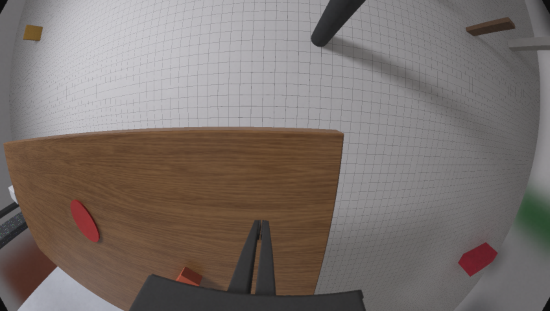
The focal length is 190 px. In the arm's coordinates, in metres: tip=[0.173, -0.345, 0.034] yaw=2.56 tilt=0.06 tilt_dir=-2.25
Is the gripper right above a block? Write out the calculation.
Block: pixel (189, 276)
Where the gripper would land: (265, 196)
Gap right in the image ≈ -0.101 m
Gap up in the image ≈ -0.129 m
Image right, in the arm's axes = (cos(yaw), sin(yaw)) = (cos(2.56), sin(2.56)) = (-0.836, 0.549)
Image up, in the arm's axes = (-sin(yaw), cos(yaw)) = (-0.549, -0.836)
Move = gap right * image right + gap up * image up = -0.101 * (-0.836, 0.549) + (-0.129) * (-0.549, -0.836) = (0.155, 0.052) m
Goal = tip + move = (0.173, -0.345) + (0.155, 0.052) = (0.328, -0.293) m
Length of the move = sqrt(0.155^2 + 0.052^2) = 0.163 m
Lined up (within 0.02 m)? 0.163 >= 0.02, so no
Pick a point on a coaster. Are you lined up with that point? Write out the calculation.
Coaster: pixel (84, 221)
Where the gripper would land: (265, 196)
Gap right in the image ≈ -0.322 m
Gap up in the image ≈ -0.089 m
Image right, in the arm's axes = (cos(yaw), sin(yaw)) = (cos(2.56), sin(2.56)) = (-0.836, 0.549)
Image up, in the arm's axes = (-sin(yaw), cos(yaw)) = (-0.549, -0.836)
Move = gap right * image right + gap up * image up = -0.322 * (-0.836, 0.549) + (-0.089) * (-0.549, -0.836) = (0.318, -0.102) m
Goal = tip + move = (0.173, -0.345) + (0.318, -0.102) = (0.491, -0.447) m
Length of the move = sqrt(0.318^2 + (-0.102)^2) = 0.334 m
Lined up (within 0.02 m)? 0.334 >= 0.02, so no
